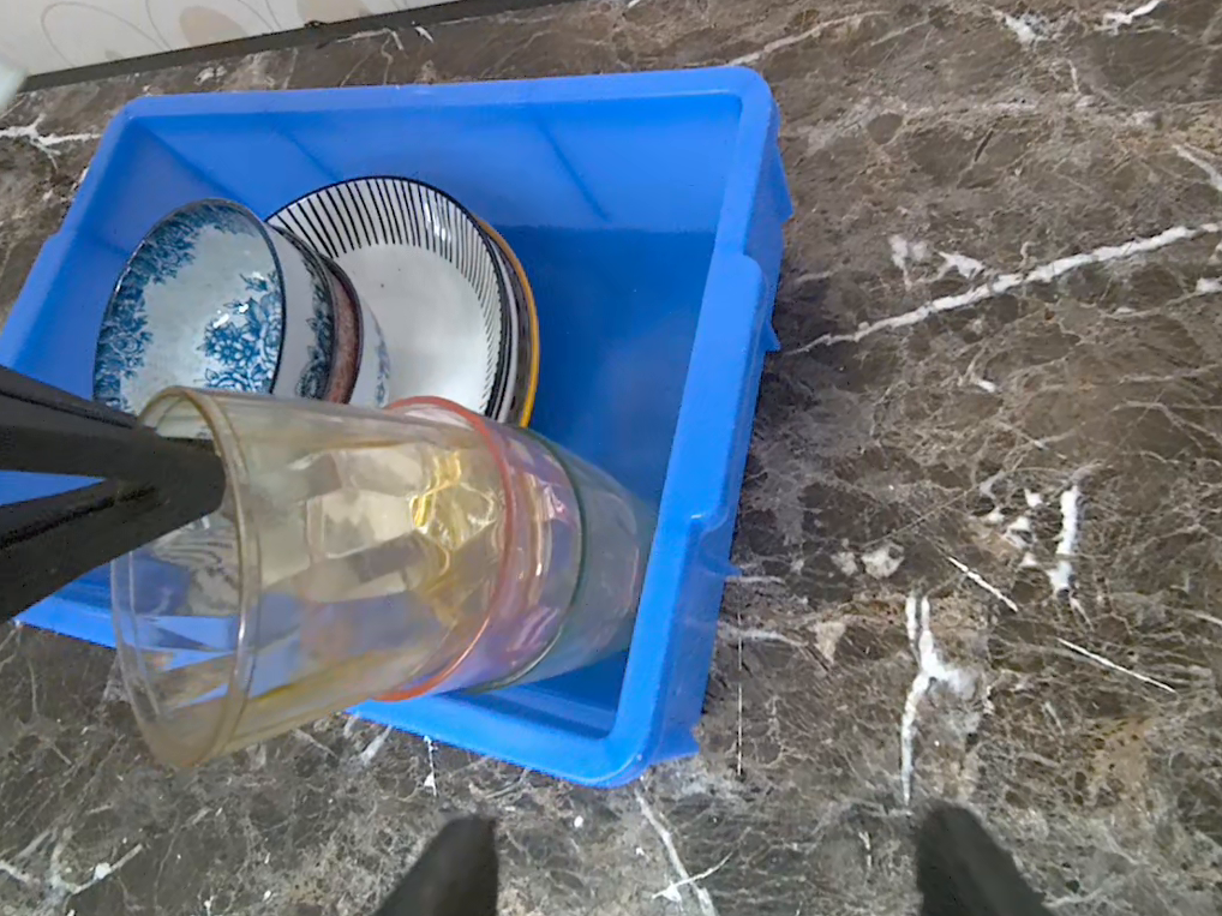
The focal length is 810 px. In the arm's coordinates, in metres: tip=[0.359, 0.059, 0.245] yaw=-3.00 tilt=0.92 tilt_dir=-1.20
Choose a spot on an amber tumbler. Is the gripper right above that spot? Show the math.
Amber tumbler: pixel (304, 556)
Where the gripper would land: (886, 798)
Offset right in the image ≈ -0.105 m
Offset up in the image ≈ 0.051 m
Image right, in the arm's axes = (cos(yaw), sin(yaw)) = (cos(-3.00), sin(-3.00)) = (-0.990, -0.141)
Image up, in the arm's axes = (-sin(yaw), cos(yaw)) = (0.141, -0.990)
Move = offset right · image right + offset up · image up = -0.105 · (-0.990, -0.141) + 0.051 · (0.141, -0.990) = (0.111, -0.036) m
Target = tip + move = (0.359, 0.059) + (0.111, -0.036) = (0.470, 0.023) m
Distance to move = √(0.111² + (-0.036)²) = 0.117 m
Lined up (within 0.02 m)? 0.117 ≥ 0.02, so no
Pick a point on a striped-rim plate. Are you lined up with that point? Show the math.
Striped-rim plate: pixel (430, 280)
Where the gripper would land: (886, 798)
Offset right in the image ≈ -0.198 m
Offset up in the image ≈ 0.220 m
Image right, in the arm's axes = (cos(yaw), sin(yaw)) = (cos(-3.00), sin(-3.00)) = (-0.990, -0.141)
Image up, in the arm's axes = (-sin(yaw), cos(yaw)) = (0.141, -0.990)
Move = offset right · image right + offset up · image up = -0.198 · (-0.990, -0.141) + 0.220 · (0.141, -0.990) = (0.227, -0.190) m
Target = tip + move = (0.359, 0.059) + (0.227, -0.190) = (0.586, -0.131) m
Distance to move = √(0.227² + (-0.190)²) = 0.296 m
Lined up (within 0.02 m)? 0.296 ≥ 0.02, so no
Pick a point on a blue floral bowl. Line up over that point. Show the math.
Blue floral bowl: pixel (199, 307)
Where the gripper would land: (886, 798)
Offset right in the image ≈ -0.278 m
Offset up in the image ≈ 0.191 m
Image right, in the arm's axes = (cos(yaw), sin(yaw)) = (cos(-3.00), sin(-3.00)) = (-0.990, -0.141)
Image up, in the arm's axes = (-sin(yaw), cos(yaw)) = (0.141, -0.990)
Move = offset right · image right + offset up · image up = -0.278 · (-0.990, -0.141) + 0.191 · (0.141, -0.990) = (0.302, -0.150) m
Target = tip + move = (0.359, 0.059) + (0.302, -0.150) = (0.661, -0.091) m
Distance to move = √(0.302² + (-0.150)²) = 0.337 m
Lined up already (within 0.02 m)? 0.337 ≥ 0.02, so no
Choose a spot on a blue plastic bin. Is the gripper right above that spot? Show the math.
Blue plastic bin: pixel (652, 205)
Where the gripper would land: (886, 798)
Offset right in the image ≈ -0.084 m
Offset up in the image ≈ 0.245 m
Image right, in the arm's axes = (cos(yaw), sin(yaw)) = (cos(-3.00), sin(-3.00)) = (-0.990, -0.141)
Image up, in the arm's axes = (-sin(yaw), cos(yaw)) = (0.141, -0.990)
Move = offset right · image right + offset up · image up = -0.084 · (-0.990, -0.141) + 0.245 · (0.141, -0.990) = (0.118, -0.231) m
Target = tip + move = (0.359, 0.059) + (0.118, -0.231) = (0.477, -0.172) m
Distance to move = √(0.118² + (-0.231)²) = 0.259 m
Lined up (within 0.02 m)? 0.259 ≥ 0.02, so no
